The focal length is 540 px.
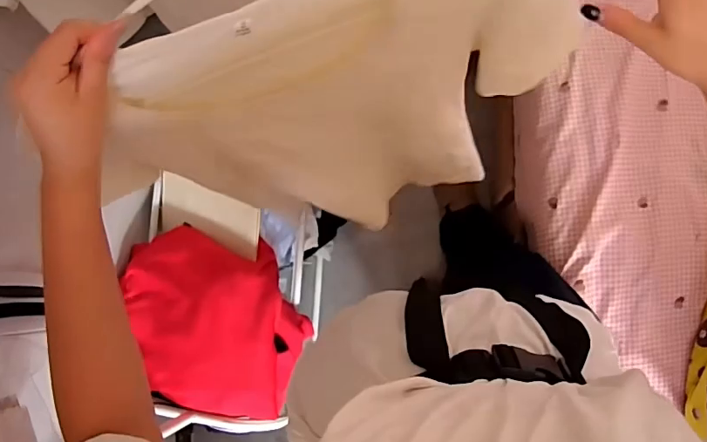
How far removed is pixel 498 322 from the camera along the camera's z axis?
1.351 feet

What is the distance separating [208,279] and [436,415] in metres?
0.716

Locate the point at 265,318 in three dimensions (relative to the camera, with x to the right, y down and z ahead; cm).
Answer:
(-15.2, 16.6, 90.2)

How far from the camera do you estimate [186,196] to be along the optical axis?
108.7 centimetres

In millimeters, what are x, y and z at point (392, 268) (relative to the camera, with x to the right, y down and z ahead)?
(97, 118, 1335)

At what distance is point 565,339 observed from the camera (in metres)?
0.399

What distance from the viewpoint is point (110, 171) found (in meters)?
0.499

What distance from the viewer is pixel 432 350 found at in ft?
1.300

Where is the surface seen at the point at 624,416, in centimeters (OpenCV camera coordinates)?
(12.8, 9.3, 21.8)

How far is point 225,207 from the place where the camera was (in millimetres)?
1037

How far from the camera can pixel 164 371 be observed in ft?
2.893

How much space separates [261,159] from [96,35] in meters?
0.219

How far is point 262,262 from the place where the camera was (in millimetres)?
968

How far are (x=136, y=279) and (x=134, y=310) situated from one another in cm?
6.0

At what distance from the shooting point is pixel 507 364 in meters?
0.361
